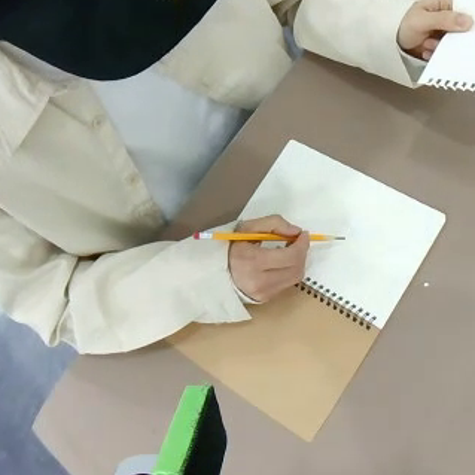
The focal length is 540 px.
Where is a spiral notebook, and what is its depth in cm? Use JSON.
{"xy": [292, 358], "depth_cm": 56.3}
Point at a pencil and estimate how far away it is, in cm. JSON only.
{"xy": [238, 237], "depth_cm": 52.7}
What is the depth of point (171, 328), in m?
0.546
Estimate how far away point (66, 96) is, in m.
0.479
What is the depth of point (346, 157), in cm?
61.9
